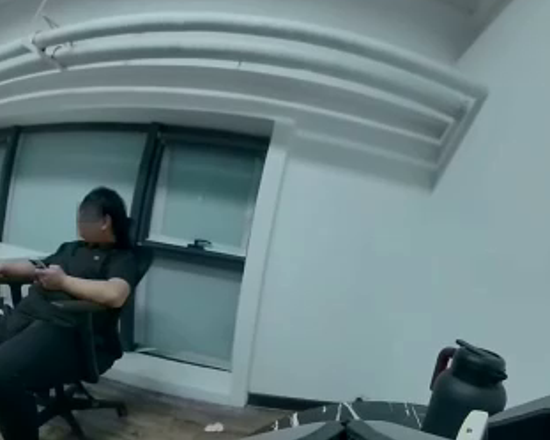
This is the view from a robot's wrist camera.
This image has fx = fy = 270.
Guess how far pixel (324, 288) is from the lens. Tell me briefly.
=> Approximately 1.5 m.
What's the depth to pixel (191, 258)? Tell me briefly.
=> Somewhere near 1.9 m.
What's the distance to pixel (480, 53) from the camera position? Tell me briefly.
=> Looks like 1.1 m.
